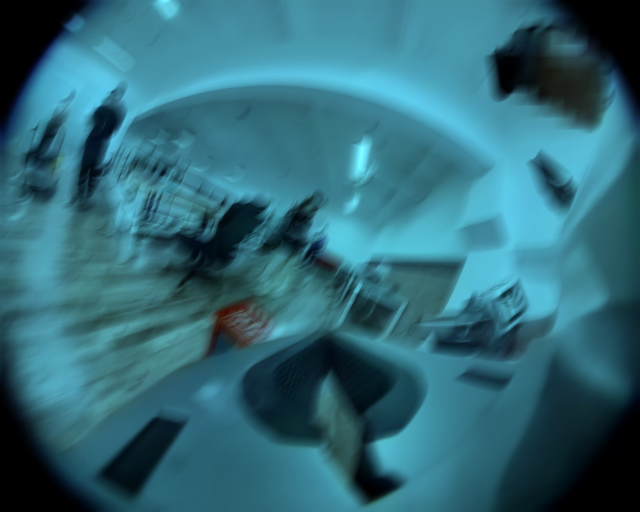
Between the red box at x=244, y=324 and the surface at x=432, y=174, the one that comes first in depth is the red box at x=244, y=324.
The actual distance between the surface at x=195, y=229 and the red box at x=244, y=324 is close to 10.1 ft.
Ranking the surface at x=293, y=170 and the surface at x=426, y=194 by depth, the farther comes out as the surface at x=293, y=170.
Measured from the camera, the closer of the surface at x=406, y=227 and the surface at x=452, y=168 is the surface at x=452, y=168.
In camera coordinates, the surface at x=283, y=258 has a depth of 7.3 ft.
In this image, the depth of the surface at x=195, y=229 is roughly 8.1 ft.
